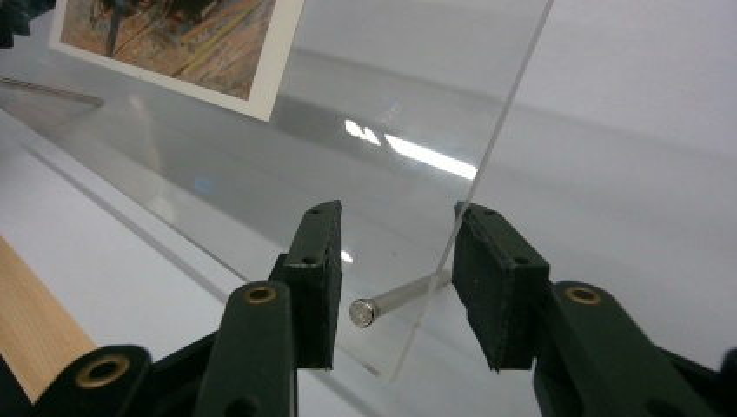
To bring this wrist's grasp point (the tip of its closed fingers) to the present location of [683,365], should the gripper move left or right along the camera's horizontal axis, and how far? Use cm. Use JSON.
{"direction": "right", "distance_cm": 4.3}

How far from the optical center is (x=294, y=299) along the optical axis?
0.07 m

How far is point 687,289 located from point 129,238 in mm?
265

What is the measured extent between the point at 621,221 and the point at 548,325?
0.12 meters

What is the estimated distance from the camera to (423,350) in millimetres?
148

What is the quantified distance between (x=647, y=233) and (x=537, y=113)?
85 millimetres

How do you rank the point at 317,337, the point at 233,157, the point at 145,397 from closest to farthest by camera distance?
the point at 145,397
the point at 317,337
the point at 233,157

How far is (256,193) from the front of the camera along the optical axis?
0.708 ft

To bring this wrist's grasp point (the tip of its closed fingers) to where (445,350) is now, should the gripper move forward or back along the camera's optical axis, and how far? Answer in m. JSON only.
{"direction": "forward", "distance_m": 0.034}

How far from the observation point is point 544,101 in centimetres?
21.4

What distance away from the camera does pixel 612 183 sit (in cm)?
17.6

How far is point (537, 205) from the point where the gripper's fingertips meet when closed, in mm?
95

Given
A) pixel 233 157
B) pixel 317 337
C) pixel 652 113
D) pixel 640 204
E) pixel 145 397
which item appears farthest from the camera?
pixel 233 157

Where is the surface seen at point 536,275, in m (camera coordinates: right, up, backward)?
(0.032, -0.013, -0.071)

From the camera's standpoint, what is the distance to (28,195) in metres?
0.25

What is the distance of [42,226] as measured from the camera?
0.749ft

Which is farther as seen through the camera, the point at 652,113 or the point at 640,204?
the point at 652,113

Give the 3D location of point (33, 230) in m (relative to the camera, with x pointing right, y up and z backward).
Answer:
(-0.203, -0.014, -0.228)

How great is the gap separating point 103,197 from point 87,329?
0.300ft

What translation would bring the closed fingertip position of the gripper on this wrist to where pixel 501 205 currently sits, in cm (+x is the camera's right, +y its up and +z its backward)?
(5.5, 0.8, -6.7)

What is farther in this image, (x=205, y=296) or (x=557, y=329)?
(x=205, y=296)

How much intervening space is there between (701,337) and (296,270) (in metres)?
0.15

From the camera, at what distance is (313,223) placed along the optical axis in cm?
9.4

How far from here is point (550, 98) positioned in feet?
0.71

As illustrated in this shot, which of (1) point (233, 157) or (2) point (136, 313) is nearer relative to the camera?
(2) point (136, 313)

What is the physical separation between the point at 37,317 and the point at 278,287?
0.21m

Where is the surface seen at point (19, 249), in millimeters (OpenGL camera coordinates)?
(-204, -24, -220)
